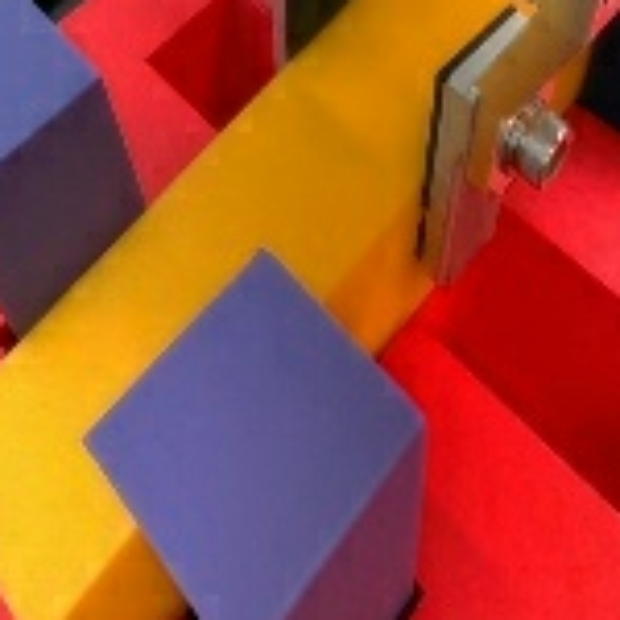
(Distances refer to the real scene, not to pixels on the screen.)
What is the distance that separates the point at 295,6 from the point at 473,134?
46 mm

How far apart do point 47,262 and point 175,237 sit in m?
0.02

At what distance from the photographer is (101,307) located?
0.386 feet

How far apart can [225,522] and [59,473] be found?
0.04 meters

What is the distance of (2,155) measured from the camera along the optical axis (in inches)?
4.03

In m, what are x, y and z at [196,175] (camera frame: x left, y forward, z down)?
(0.022, 0.127, -0.020)

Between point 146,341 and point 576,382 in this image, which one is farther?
point 576,382

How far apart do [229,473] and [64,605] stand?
1.50 inches

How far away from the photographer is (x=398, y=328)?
0.15 meters

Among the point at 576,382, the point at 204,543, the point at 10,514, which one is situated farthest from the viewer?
the point at 576,382

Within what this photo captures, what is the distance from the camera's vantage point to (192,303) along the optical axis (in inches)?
4.55

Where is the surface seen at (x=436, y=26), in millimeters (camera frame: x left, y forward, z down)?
(-27, 138, -46)

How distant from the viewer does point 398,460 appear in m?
0.08

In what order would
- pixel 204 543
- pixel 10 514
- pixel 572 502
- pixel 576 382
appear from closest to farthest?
pixel 204 543, pixel 10 514, pixel 572 502, pixel 576 382

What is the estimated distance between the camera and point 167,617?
125 mm

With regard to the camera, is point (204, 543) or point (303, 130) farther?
point (303, 130)

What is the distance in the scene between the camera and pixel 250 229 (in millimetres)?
121

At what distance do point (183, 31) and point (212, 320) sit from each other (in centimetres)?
13.3

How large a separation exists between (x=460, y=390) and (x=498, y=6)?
0.208 feet

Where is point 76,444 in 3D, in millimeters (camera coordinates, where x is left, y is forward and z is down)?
(38, 108, 16)

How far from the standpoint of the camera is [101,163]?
0.12 metres

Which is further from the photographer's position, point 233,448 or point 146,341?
point 146,341

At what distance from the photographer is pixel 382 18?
0.14 m
